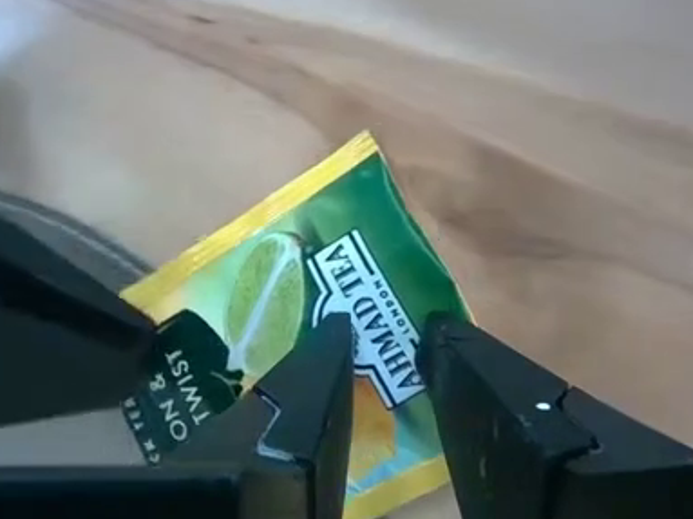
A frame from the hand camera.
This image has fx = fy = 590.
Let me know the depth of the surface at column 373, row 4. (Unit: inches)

3.8 inches.

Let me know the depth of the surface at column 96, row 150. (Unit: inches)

4.8 inches.

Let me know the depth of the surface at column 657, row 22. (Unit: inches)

3.1 inches.

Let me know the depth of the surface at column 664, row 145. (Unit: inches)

3.1 inches.

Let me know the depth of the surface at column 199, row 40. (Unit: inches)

4.4 inches.

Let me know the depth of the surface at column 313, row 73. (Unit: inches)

4.0 inches.

